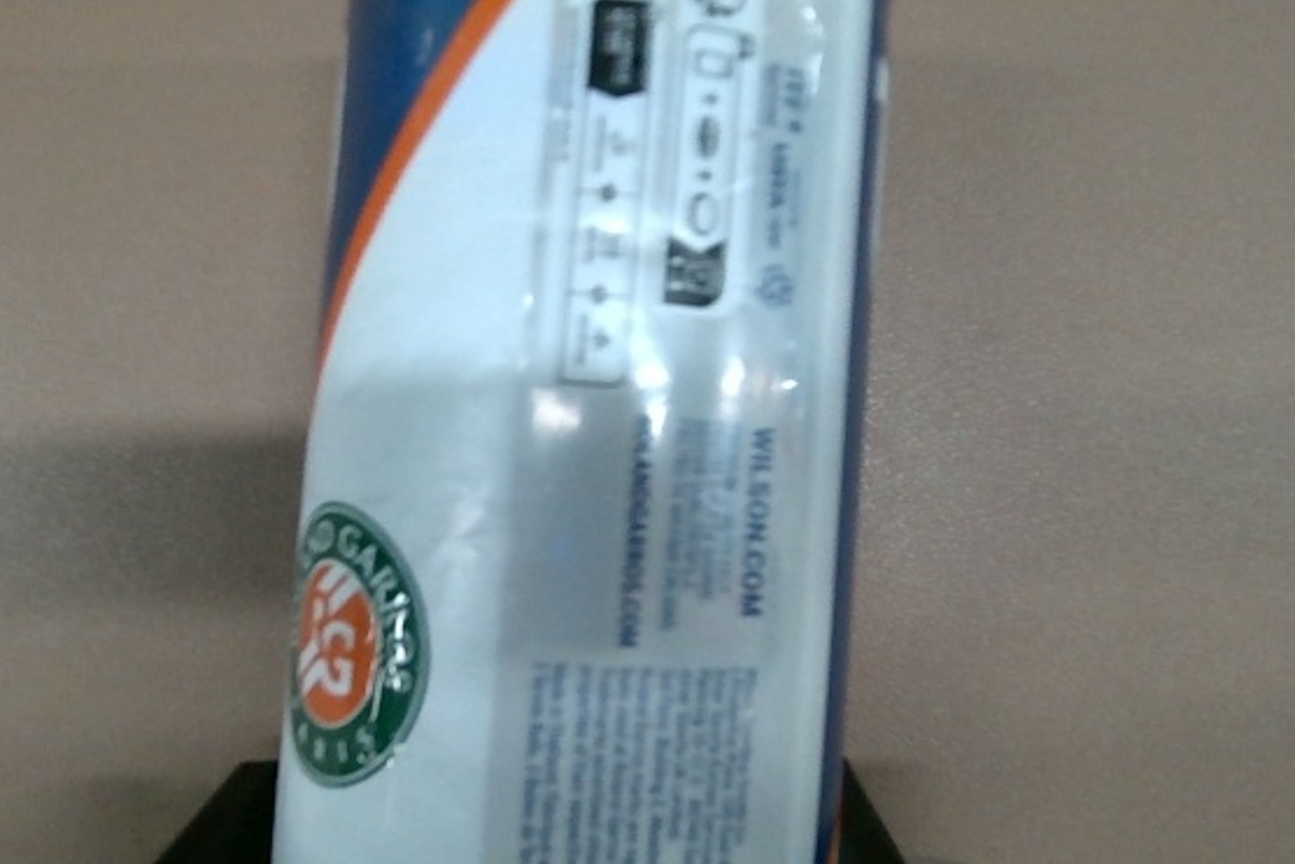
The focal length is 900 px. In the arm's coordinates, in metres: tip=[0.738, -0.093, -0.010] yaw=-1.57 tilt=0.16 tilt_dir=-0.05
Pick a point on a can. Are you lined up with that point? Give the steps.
Can: pixel (569, 653)
Where the gripper would land: (544, 776)
Error right in the image: about 0.007 m
Error up in the image: about 0.035 m
Image right, in the arm's axes = (cos(yaw), sin(yaw)) = (cos(-1.57), sin(-1.57)) = (0.001, -1.000)
Image up, in the arm's axes = (-sin(yaw), cos(yaw)) = (1.000, 0.001)
Move = error right * image right + error up * image up = 0.007 * (0.001, -1.000) + 0.035 * (1.000, 0.001) = (0.035, -0.007) m
Target = tip + move = (0.738, -0.093) + (0.035, -0.007) = (0.773, -0.100) m
Length of the move = sqrt(0.035^2 + (-0.007)^2) = 0.036 m
Lined up (within 0.02 m)? 0.036 >= 0.02, so no
